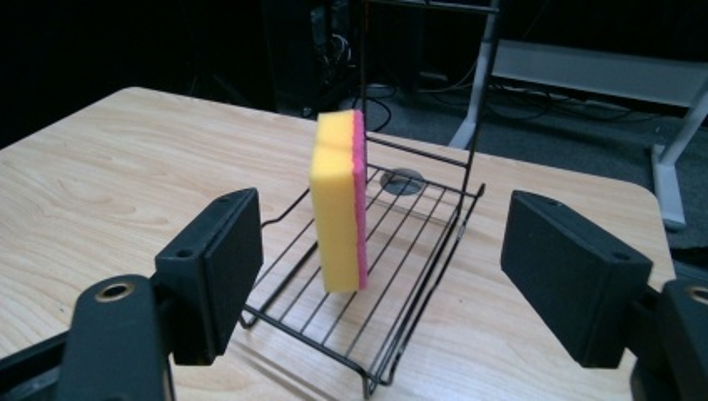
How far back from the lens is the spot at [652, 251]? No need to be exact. 32 centimetres.
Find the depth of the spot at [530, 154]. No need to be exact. 151 centimetres.
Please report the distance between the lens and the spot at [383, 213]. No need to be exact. 37 centimetres.
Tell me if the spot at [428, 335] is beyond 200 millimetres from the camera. Yep.
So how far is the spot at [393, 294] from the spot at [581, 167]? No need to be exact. 143 centimetres.
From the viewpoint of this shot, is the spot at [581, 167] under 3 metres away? Yep.
